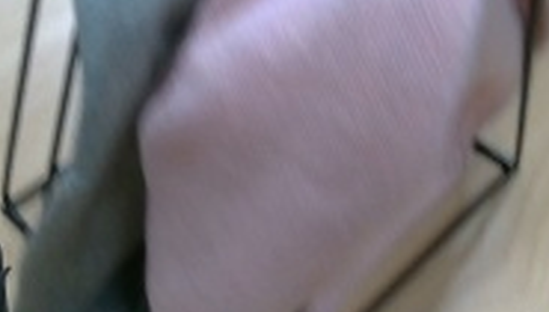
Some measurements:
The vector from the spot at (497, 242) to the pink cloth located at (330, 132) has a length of 7 inches.
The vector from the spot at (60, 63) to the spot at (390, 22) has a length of 11 inches.
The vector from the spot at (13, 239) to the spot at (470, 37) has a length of 9 inches.
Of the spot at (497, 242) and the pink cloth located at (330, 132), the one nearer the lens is the pink cloth located at (330, 132).
